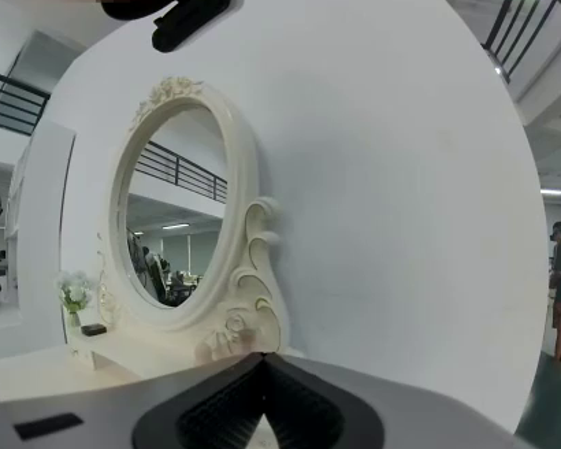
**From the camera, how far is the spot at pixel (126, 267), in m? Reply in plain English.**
Relative to the camera, the spot at pixel (126, 267) sits at a depth of 0.520 m.

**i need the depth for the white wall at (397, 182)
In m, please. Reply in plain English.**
Along the camera's viewing axis, the white wall at (397, 182) is 0.366 m out.

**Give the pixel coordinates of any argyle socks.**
I don't see any argyle socks in this image.

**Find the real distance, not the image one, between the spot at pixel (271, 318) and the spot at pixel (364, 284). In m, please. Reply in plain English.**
As the crow flies, the spot at pixel (271, 318) to the spot at pixel (364, 284) is 0.183 m.

